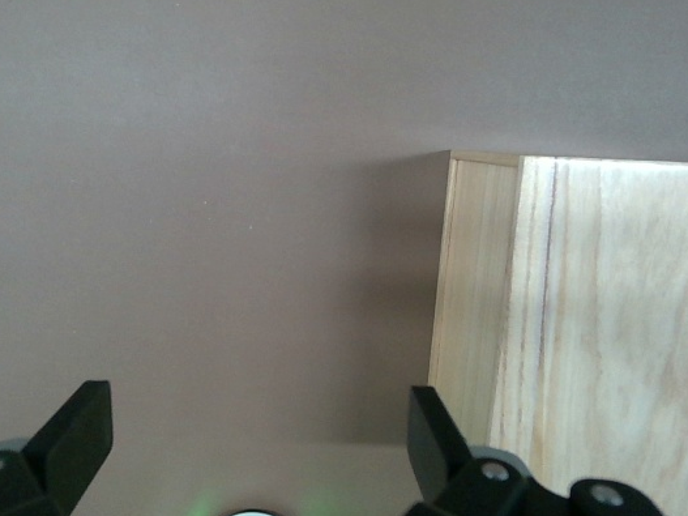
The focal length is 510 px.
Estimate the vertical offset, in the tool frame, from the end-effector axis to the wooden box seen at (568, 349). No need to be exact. It's 8 cm down.
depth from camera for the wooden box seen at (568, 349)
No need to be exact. About 46 cm.
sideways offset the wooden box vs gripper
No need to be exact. For the wooden box: 26 cm right.
